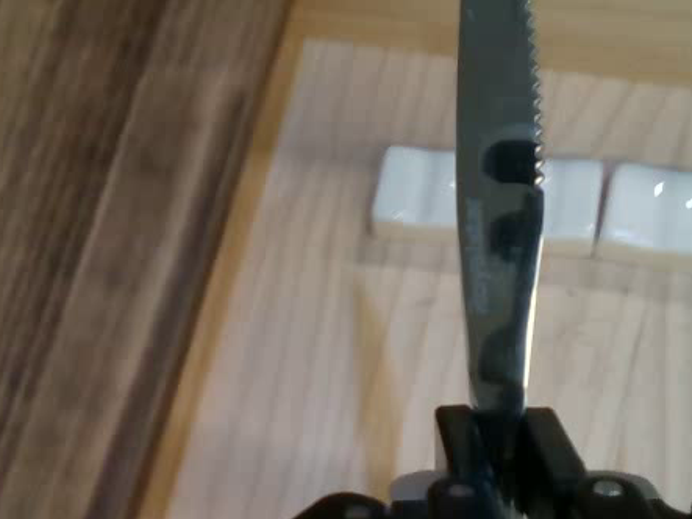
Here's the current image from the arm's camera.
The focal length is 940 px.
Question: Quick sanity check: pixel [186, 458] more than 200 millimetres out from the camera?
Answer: Yes.

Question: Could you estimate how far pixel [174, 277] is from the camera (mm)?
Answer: 367 millimetres.

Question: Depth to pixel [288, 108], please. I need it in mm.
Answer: 507 millimetres.

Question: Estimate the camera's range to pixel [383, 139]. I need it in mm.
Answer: 492 millimetres.

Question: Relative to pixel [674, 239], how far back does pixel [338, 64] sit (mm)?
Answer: 80 millimetres.

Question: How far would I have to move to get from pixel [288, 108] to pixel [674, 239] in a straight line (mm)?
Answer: 207 millimetres.

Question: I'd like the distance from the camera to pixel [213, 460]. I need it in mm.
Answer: 455 millimetres.

